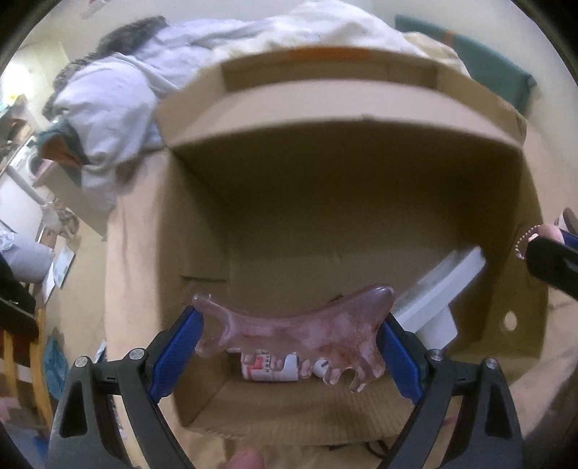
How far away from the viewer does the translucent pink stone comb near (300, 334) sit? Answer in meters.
0.095 m.
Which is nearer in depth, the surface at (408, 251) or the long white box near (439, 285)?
The long white box near (439, 285).
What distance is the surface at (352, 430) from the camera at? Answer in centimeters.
9.5 cm.
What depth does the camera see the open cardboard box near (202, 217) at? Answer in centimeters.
16.7 cm.
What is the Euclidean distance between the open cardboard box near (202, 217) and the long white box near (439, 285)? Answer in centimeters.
19.8 cm.
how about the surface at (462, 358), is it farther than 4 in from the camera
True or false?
True.
